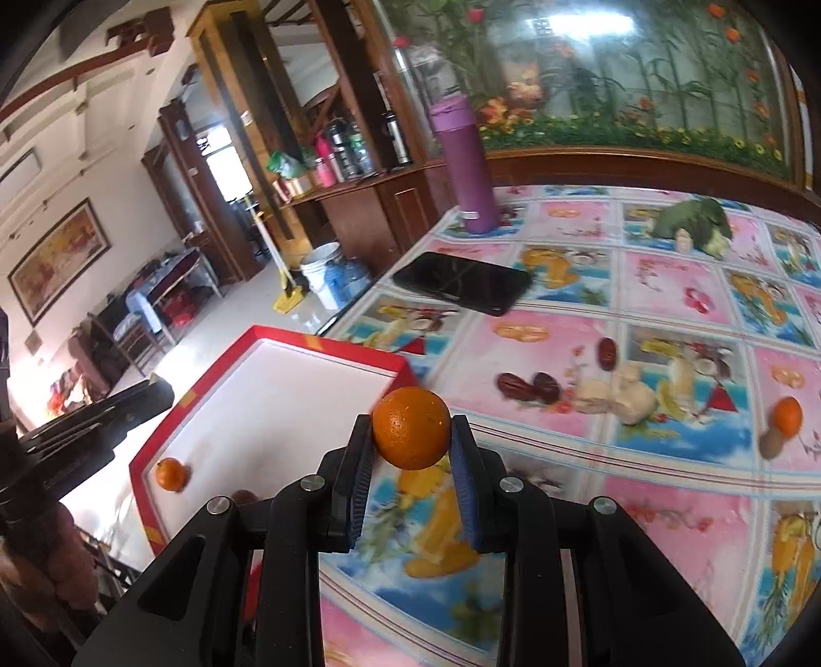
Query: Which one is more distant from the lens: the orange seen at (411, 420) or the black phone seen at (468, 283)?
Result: black phone
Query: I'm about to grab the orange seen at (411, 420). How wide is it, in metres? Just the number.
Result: 0.03
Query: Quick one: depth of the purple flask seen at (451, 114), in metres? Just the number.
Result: 0.35
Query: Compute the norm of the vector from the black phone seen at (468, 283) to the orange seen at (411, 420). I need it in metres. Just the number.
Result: 0.27
